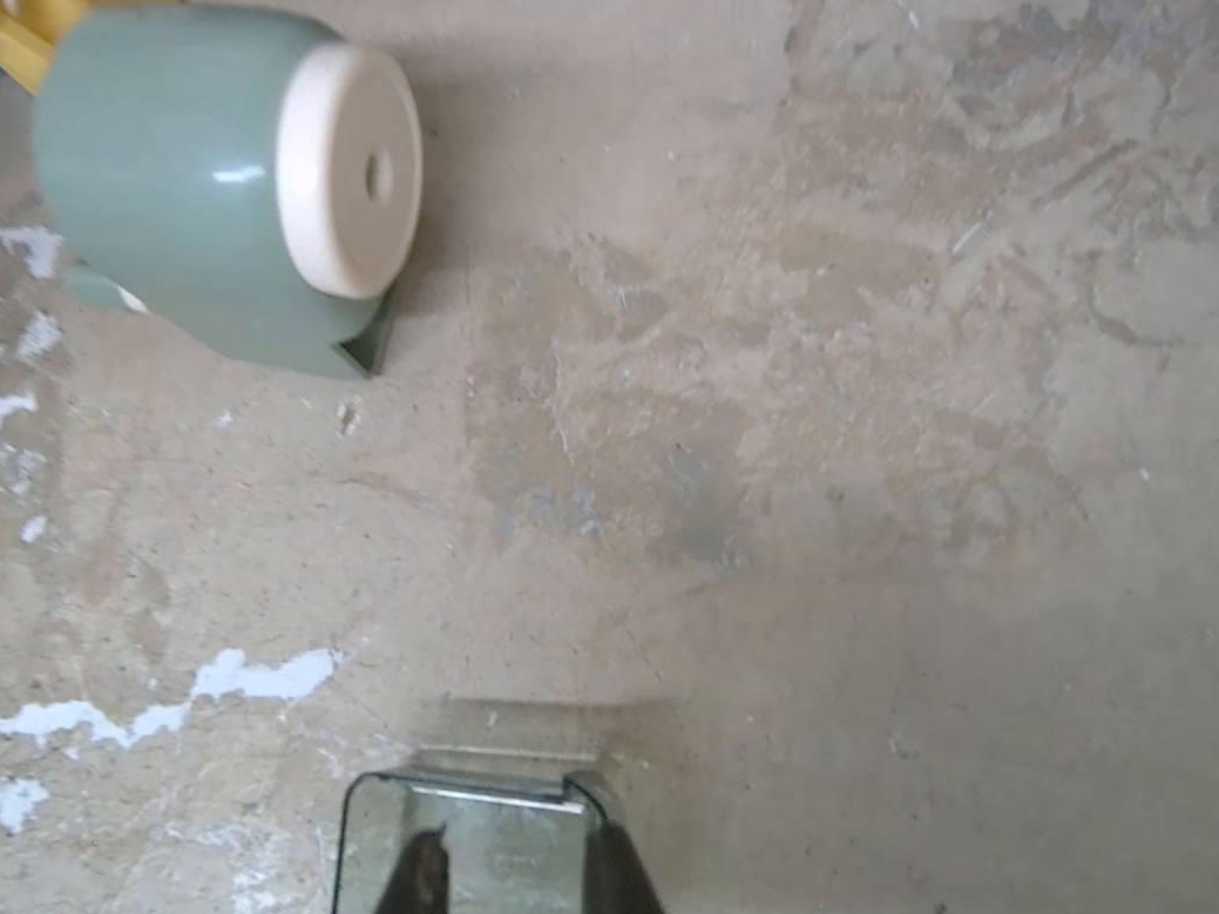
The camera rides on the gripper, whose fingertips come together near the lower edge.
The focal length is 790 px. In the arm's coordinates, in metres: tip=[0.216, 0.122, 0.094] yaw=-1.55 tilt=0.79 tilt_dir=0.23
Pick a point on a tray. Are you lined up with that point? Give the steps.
Tray: pixel (471, 819)
Going straight down, the gripper lands at: (592, 786)
Error right in the image ≈ -0.028 m
Error up in the image ≈ -0.007 m
Image right, in the arm's axes = (cos(yaw), sin(yaw)) = (cos(-1.55), sin(-1.55)) = (0.021, -1.000)
Image up, in the arm's axes = (-sin(yaw), cos(yaw)) = (1.000, 0.021)
Move = error right * image right + error up * image up = -0.028 * (0.021, -1.000) + (-0.007) * (1.000, 0.021) = (-0.008, 0.028) m
Goal = tip + move = (0.216, 0.122) + (-0.008, 0.028) = (0.208, 0.150) m
Distance to move = sqrt((-0.008)^2 + 0.028^2) = 0.029 m
Lined up (within 0.02 m)? 0.029 >= 0.02, so no
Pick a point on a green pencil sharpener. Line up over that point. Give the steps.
Green pencil sharpener: pixel (215, 173)
Going straight down, the gripper lands at: (592, 786)
Error right in the image ≈ -0.061 m
Error up in the image ≈ 0.107 m
Image right, in the arm's axes = (cos(yaw), sin(yaw)) = (cos(-1.55), sin(-1.55)) = (0.021, -1.000)
Image up, in the arm's axes = (-sin(yaw), cos(yaw)) = (1.000, 0.021)
Move = error right * image right + error up * image up = -0.061 * (0.021, -1.000) + 0.107 * (1.000, 0.021) = (0.106, 0.063) m
Goal = tip + move = (0.216, 0.122) + (0.106, 0.063) = (0.322, 0.185) m
Distance to move = sqrt(0.106^2 + 0.063^2) = 0.123 m
Lined up before moving (within 0.02 m)? 0.123 >= 0.02, so no
